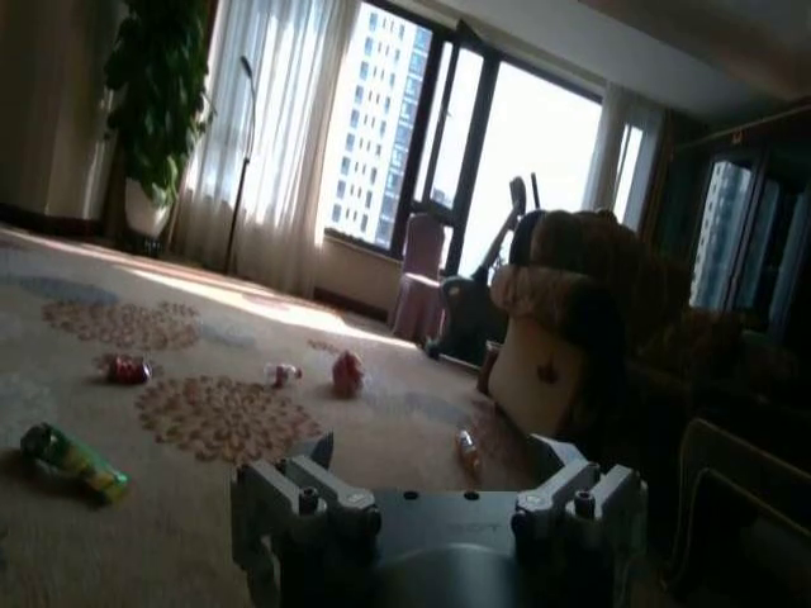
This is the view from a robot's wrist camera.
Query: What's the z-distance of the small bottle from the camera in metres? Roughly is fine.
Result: 1.7 metres
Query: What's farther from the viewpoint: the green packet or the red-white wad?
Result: The red-white wad
